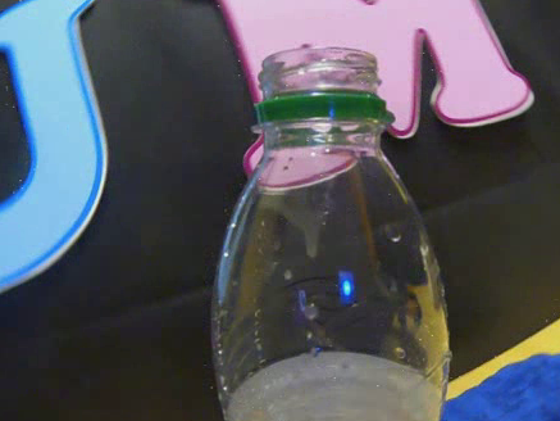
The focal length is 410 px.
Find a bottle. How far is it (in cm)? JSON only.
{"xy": [328, 297], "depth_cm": 8.3}
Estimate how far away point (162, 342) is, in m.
0.338
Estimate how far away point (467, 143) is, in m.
0.395
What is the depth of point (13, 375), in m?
0.304
